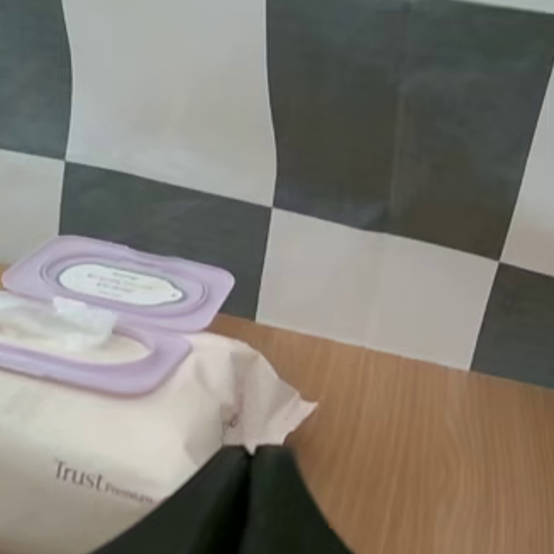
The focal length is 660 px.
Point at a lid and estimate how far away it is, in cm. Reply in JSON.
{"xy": [161, 292], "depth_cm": 35.2}
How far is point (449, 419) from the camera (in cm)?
40.5
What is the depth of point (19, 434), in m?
0.24
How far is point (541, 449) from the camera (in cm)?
39.0
